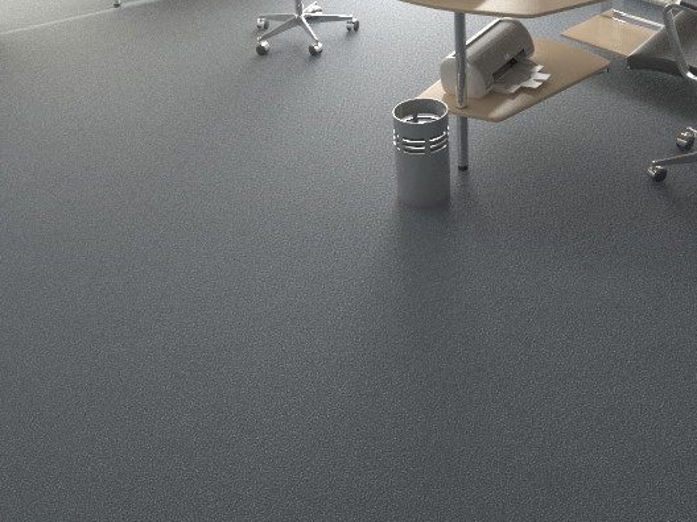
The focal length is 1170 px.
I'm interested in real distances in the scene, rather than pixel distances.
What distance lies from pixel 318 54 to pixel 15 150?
159 centimetres

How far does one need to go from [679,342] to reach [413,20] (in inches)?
112

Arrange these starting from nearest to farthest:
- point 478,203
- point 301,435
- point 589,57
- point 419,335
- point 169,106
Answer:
point 301,435 → point 419,335 → point 478,203 → point 589,57 → point 169,106

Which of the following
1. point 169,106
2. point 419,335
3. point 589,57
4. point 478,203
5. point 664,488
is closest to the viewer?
point 664,488

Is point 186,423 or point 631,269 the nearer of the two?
point 186,423

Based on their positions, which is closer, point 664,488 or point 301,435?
point 664,488

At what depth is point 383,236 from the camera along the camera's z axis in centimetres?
447

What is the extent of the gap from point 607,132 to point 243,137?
5.10ft

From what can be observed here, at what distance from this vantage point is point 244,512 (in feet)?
10.9

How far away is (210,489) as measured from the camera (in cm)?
341

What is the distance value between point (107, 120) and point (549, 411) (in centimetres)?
281

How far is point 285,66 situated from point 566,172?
66.5 inches

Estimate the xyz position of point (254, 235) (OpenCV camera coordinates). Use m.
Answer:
(-0.37, -0.10, 4.55)

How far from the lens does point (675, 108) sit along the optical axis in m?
5.11

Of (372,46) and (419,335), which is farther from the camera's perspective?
(372,46)

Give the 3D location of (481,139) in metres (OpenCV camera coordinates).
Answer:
(0.55, -0.51, 5.03)

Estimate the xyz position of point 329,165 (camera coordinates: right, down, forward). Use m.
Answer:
(-0.08, -0.40, 4.95)

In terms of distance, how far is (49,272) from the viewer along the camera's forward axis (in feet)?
14.6

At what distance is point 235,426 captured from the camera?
11.9 feet

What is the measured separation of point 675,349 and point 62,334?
2.07 m

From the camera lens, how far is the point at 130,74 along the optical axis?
5897 millimetres

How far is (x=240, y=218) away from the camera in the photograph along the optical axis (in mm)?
4661

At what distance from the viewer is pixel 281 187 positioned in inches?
190
